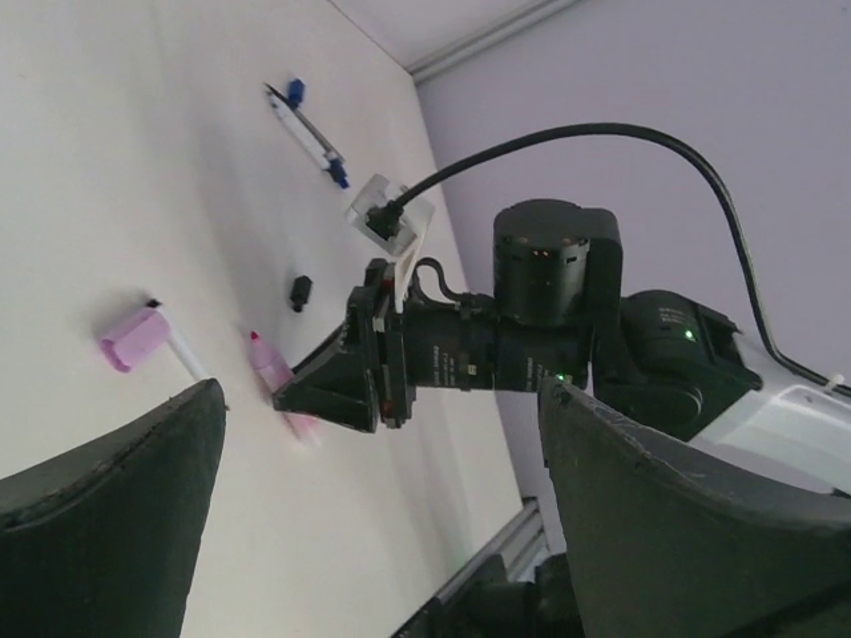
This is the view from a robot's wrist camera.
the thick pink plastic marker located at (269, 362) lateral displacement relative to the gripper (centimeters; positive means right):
-8.5
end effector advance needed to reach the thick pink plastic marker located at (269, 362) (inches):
6.5
